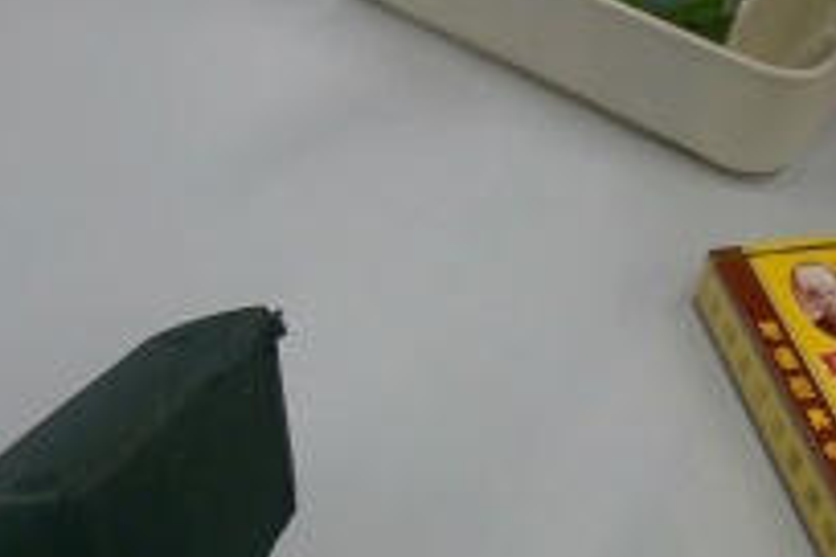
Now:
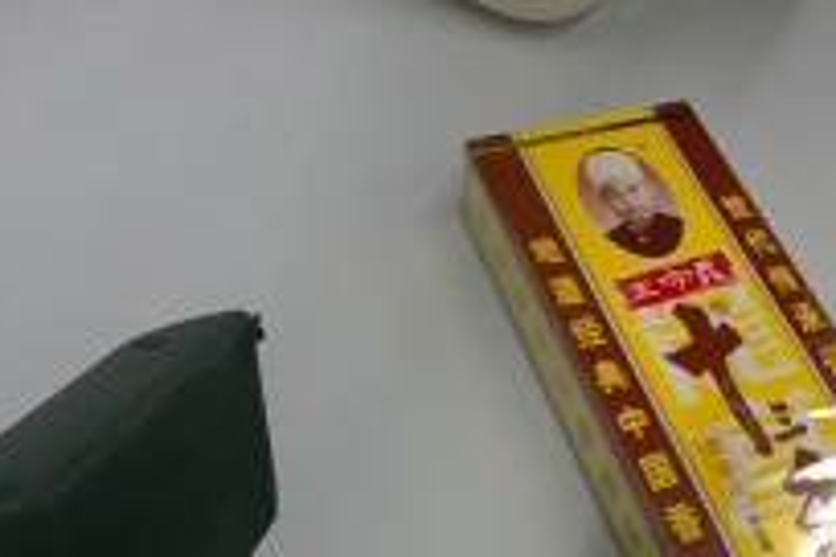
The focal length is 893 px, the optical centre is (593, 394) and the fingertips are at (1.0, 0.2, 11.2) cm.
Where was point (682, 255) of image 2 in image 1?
out of view
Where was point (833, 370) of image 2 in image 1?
out of view
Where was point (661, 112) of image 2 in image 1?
out of view
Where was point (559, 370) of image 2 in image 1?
[776, 415]
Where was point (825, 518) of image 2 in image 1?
out of view
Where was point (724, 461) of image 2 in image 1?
out of view
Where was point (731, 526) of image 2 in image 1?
out of view
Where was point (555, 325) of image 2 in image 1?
[776, 382]
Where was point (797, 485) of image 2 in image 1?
out of view
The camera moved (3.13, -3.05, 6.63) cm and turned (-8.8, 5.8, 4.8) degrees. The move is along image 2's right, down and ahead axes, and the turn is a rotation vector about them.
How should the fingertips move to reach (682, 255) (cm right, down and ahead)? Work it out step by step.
In image 1: out of view, so can't triangulate
Depth ~ 19.3 cm
Right of the camera = (x - centre x) * depth / focal length = (682 - 593) * 19.3 / 893 = 1.9 cm
Down from the camera = (y - centre y) * depth / focal length = (255 - 394) * 19.3 / 893 = -3.0 cm
From the fingertips = (right, down, depth) - fingertips = (1.9, -3.0, 19.3) - (1.0, 0.2, 11.2) = (0.9, -3.2, 8.1) cm
Between the fingers? no
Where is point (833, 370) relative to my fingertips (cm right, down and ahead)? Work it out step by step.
In image 1: out of view, so can't triangulate
Depth ~ 18.5 cm
Right of the camera = (x - centre x) * depth / focal length = (833 - 593) * 18.5 / 893 = 5.0 cm
Down from the camera = (y - centre y) * depth / focal length = (370 - 394) * 18.5 / 893 = -0.5 cm
From the fingertips = (right, down, depth) - fingertips = (5.0, -0.5, 18.5) - (1.0, 0.2, 11.2) = (4.0, -0.7, 7.3) cm
Between the fingers? no
